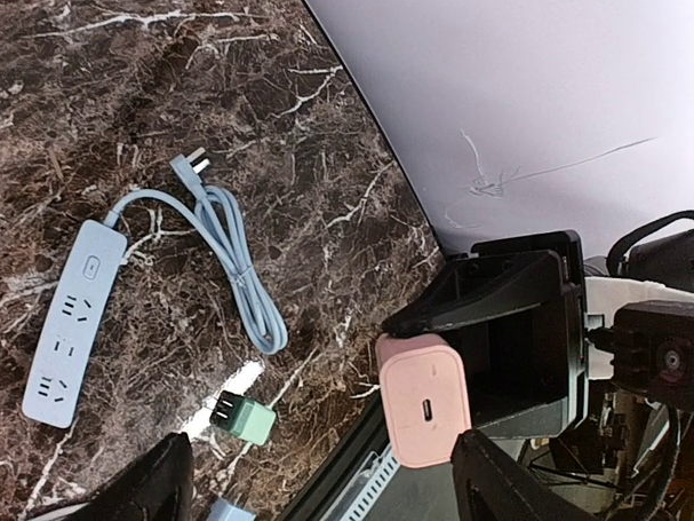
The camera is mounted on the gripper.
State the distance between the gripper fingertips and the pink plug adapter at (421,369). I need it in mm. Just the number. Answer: 42
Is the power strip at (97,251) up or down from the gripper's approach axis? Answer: down
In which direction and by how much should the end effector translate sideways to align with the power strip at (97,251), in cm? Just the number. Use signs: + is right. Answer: -18.9
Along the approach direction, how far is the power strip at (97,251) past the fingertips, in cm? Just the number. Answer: 20.4
